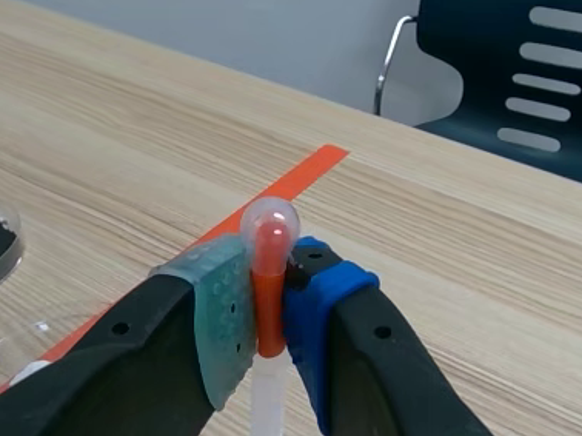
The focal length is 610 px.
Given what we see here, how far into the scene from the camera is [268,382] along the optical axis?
0.405 ft

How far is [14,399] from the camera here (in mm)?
70

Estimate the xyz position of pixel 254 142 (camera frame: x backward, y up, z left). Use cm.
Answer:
(-43.2, 5.3, 2.5)

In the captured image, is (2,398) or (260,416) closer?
(2,398)

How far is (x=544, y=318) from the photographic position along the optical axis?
299 millimetres

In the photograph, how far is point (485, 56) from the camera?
972 millimetres

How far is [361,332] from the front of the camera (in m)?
0.085

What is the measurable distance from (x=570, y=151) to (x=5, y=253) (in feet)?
3.112

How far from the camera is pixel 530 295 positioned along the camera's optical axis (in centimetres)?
31.3

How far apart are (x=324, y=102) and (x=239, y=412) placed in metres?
0.300

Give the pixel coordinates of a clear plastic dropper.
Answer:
(267, 407)

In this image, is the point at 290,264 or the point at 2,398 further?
the point at 290,264

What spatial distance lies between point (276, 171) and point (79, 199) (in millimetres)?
123

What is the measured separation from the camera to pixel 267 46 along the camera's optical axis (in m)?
1.060

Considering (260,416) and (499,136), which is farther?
(499,136)

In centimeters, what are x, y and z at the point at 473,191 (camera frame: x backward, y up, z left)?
(-39.2, 1.7, -12.0)

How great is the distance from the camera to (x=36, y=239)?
33.5 cm

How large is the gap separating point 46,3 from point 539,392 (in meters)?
0.970
